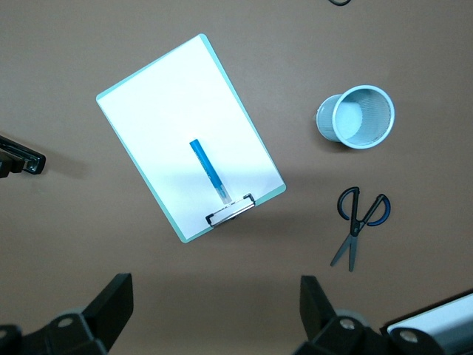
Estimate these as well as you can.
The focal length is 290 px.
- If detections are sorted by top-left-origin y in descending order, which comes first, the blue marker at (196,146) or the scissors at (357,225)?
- The scissors.
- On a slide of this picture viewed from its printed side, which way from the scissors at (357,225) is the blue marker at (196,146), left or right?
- Left.
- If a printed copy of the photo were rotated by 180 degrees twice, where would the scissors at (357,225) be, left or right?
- Right.
